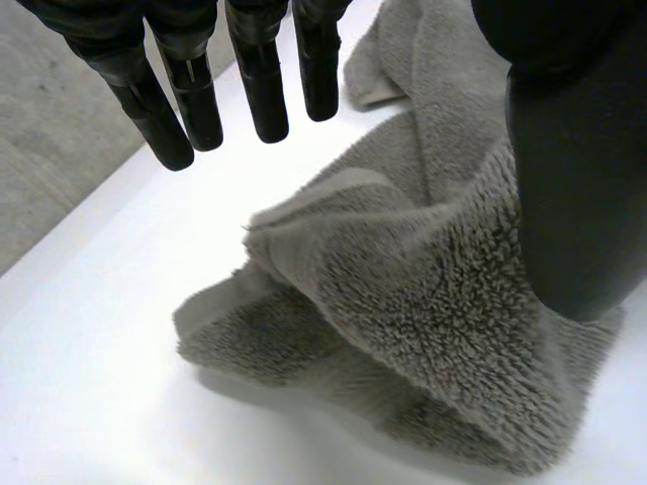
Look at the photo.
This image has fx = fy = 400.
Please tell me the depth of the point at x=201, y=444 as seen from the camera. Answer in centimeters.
22.2 cm.
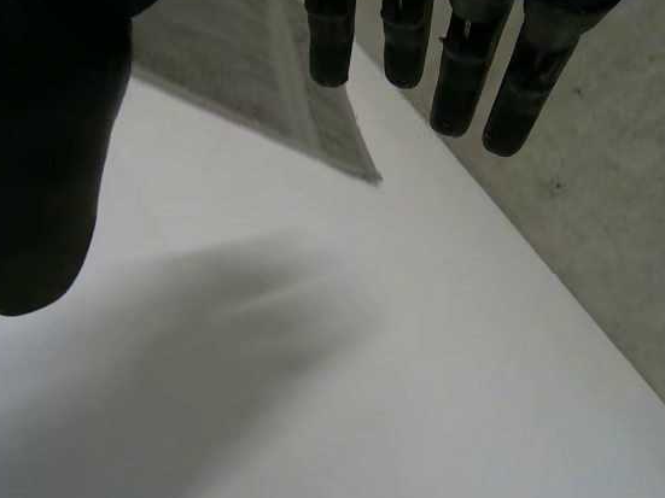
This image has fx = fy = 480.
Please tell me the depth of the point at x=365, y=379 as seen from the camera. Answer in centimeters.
27.8 cm.
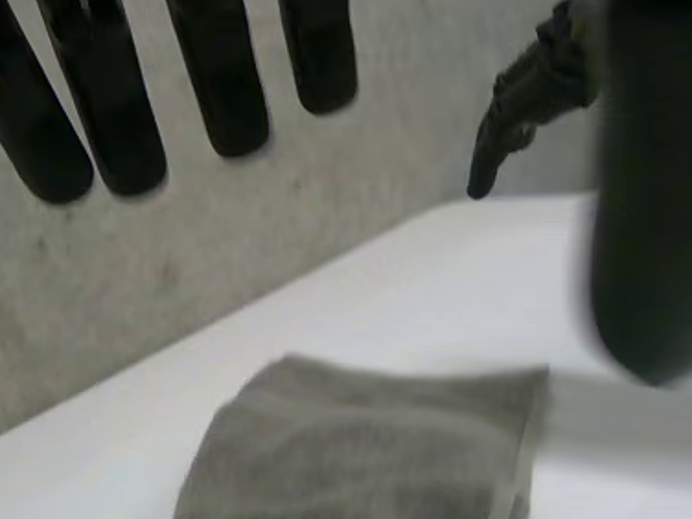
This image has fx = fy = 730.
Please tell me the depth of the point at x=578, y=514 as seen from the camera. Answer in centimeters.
34.3 cm.
